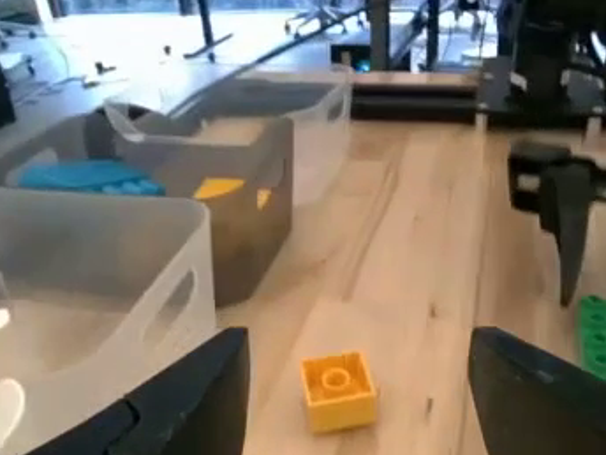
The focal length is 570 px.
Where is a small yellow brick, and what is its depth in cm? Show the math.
Location: (340, 390)
Opposite edges: (333, 355), (345, 428)
Span in pixels = sqrt((345 - 333)**2 + (428 - 355)**2) = 74 px
True span ~ 3.7 cm
Distance from the camera = focal length * true span / span in pixels = 570 * 3.7 / 74 = 28.5 cm
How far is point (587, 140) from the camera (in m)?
0.542
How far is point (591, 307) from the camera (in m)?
0.309
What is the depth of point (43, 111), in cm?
347.6
